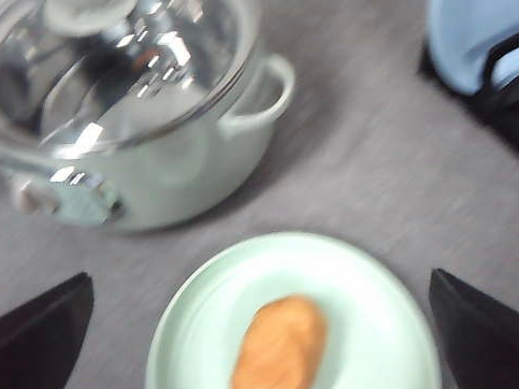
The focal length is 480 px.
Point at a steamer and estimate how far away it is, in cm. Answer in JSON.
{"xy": [125, 75], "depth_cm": 50.8}
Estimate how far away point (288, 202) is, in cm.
44.4
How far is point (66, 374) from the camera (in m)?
0.102
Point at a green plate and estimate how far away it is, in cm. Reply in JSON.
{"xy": [381, 345], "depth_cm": 36.1}
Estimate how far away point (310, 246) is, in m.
0.395
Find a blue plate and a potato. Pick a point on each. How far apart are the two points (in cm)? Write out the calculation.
Blue plate: at (510, 1), depth ≈ 45.1 cm
Potato: at (279, 359), depth ≈ 31.9 cm
Gap in the image plane ≈ 35.5 cm
Depth gap = 45.1 - 31.9 = 13.2 cm
Distance = √(gap in the image plane² + depth gap²) = √(35.5² + 13.2²) = 37.9 cm
